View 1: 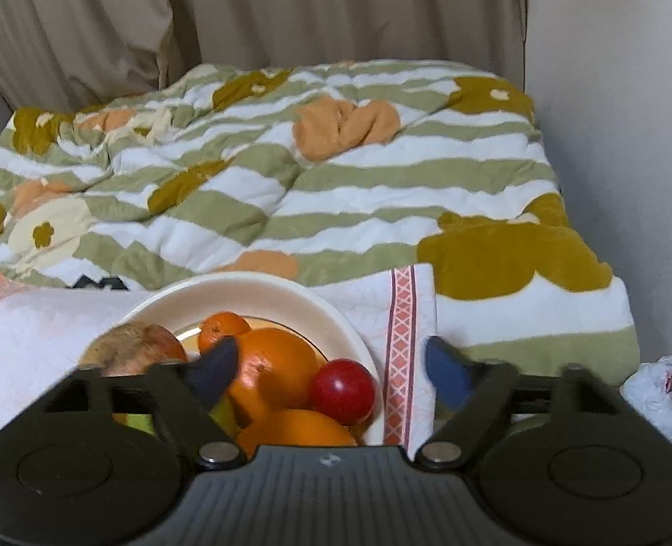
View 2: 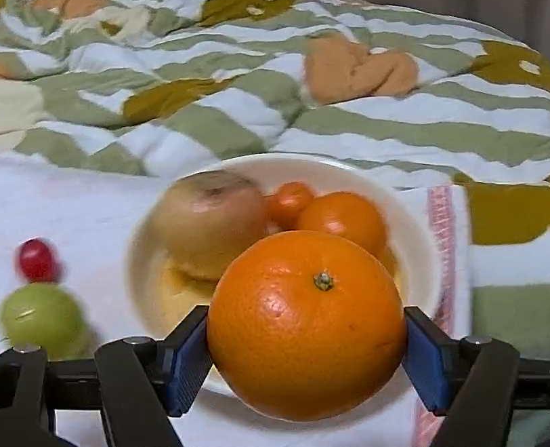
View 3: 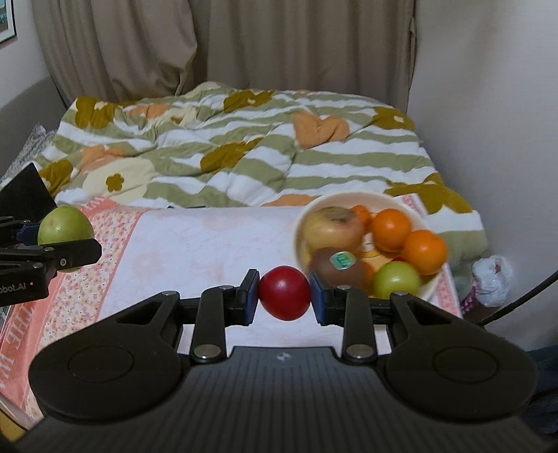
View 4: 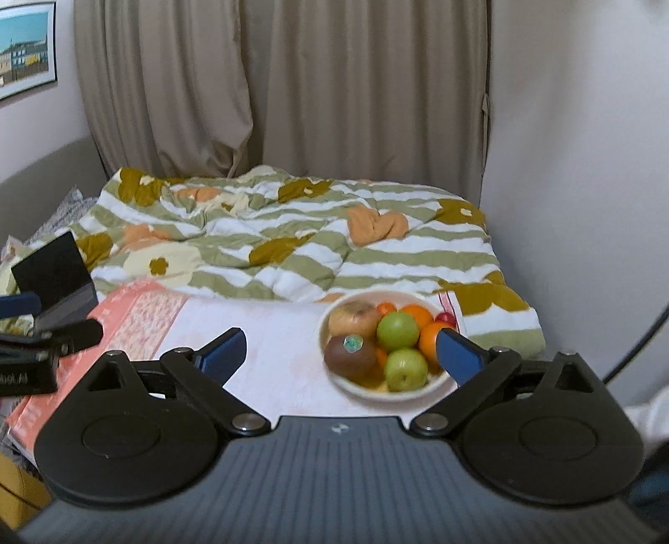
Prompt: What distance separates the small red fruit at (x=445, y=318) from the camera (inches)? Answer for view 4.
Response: 16.1 inches

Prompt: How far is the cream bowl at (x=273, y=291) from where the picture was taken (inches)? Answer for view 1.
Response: 9.4 inches

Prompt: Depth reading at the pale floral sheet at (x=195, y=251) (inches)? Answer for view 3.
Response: 13.5 inches

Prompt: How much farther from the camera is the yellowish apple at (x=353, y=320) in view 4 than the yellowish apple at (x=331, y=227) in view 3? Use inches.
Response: 4.2 inches

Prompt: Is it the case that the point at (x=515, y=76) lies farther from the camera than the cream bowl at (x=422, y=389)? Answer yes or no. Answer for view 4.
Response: Yes

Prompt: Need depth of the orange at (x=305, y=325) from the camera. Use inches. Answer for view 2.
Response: 4.5 inches

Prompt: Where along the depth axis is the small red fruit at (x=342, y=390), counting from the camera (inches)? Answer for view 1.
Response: 6.6 inches

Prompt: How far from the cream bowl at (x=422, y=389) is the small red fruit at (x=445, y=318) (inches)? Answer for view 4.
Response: 4.4 inches

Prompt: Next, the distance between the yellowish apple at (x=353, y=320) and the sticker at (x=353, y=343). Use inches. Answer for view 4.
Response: 1.7 inches

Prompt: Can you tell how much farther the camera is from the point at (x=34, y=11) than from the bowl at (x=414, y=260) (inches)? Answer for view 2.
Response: 28.1 inches

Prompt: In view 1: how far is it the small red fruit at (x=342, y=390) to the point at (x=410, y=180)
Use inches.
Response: 20.2 inches

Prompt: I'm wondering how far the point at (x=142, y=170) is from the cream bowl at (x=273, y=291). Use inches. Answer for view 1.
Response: 27.2 inches

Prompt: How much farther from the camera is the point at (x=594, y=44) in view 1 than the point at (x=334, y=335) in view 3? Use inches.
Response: 10.2 inches

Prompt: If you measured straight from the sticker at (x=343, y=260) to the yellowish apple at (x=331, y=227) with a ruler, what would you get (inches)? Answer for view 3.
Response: 1.9 inches

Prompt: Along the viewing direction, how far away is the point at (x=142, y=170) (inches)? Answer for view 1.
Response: 29.7 inches

